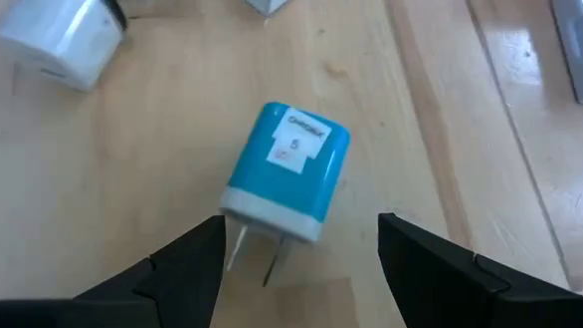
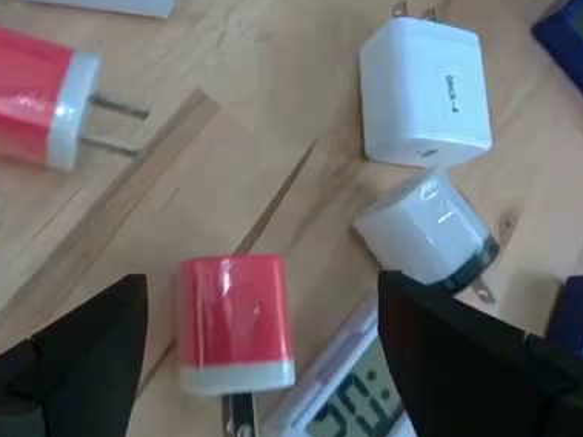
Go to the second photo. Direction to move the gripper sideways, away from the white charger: left.
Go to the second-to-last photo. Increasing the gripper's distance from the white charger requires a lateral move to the right.
